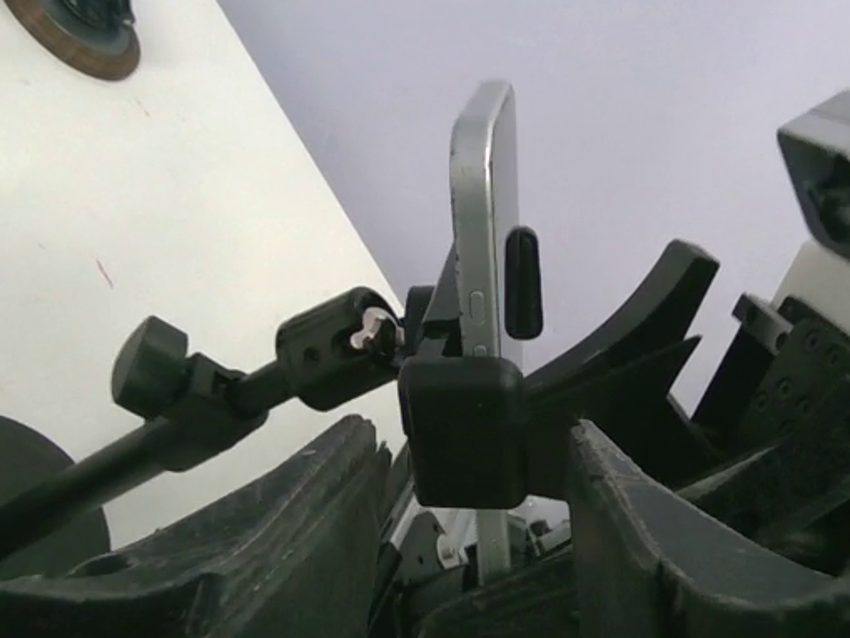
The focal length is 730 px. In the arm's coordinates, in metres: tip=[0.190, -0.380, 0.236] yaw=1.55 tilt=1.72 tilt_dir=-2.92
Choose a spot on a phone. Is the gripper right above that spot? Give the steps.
Phone: at (483, 131)
Spot straight below the gripper: (472, 429)
Error right in the image ≈ -0.045 m
Error up in the image ≈ 0.018 m
Image right, in the arm's axes = (cos(yaw), sin(yaw)) = (cos(1.55), sin(1.55)) = (0.021, 1.000)
Image up, in the arm's axes = (-sin(yaw), cos(yaw)) = (-1.000, 0.021)
Move = error right · image right + error up · image up = -0.045 · (0.021, 1.000) + 0.018 · (-1.000, 0.021) = (-0.019, -0.045) m
Target = tip + move = (0.190, -0.380) + (-0.019, -0.045) = (0.171, -0.425) m
Distance to move = √((-0.019)² + (-0.045)²) = 0.049 m
Lined up (within 0.02 m)? 0.049 ≥ 0.02, so no
